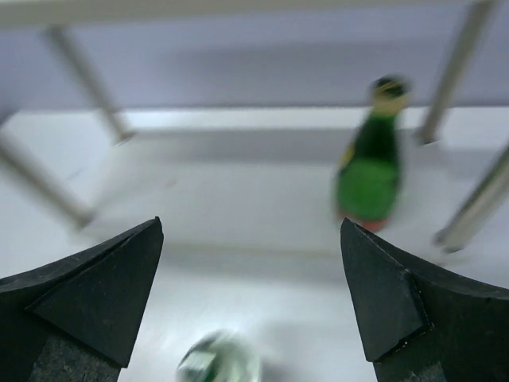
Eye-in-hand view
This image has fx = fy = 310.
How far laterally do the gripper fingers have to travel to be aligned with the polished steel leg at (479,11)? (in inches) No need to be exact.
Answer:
About 8 in to the right.
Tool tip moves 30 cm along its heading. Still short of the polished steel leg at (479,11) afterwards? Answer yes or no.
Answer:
No
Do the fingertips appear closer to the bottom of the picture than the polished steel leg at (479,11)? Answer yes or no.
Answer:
Yes.
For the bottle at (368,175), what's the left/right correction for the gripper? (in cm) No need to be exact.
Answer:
Probably 10 cm to the right.
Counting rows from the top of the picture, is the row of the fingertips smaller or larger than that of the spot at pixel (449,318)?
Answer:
The row number is smaller for the fingertips.
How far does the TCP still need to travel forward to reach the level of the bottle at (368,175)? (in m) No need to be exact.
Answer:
Around 0.11 m to go.
